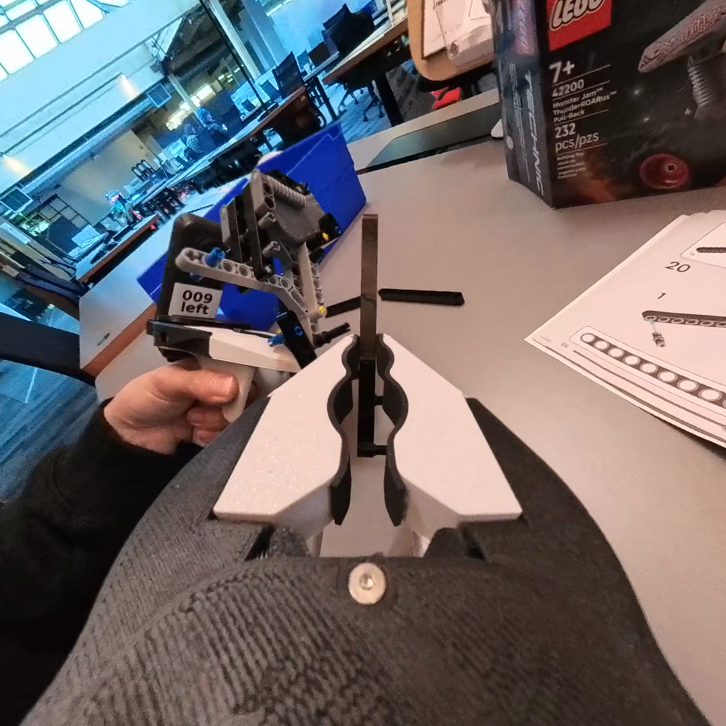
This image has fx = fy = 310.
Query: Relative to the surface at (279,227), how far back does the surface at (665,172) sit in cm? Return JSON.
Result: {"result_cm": 3.7}
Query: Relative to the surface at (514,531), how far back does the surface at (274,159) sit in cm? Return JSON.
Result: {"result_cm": 44.0}
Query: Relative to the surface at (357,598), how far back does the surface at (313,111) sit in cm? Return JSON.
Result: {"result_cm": 307.1}
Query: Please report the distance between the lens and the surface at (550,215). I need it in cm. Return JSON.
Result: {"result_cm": 25.6}
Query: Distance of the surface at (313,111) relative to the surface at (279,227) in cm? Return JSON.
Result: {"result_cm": 384.2}
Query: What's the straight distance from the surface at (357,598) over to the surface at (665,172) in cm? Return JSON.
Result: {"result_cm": 29.7}
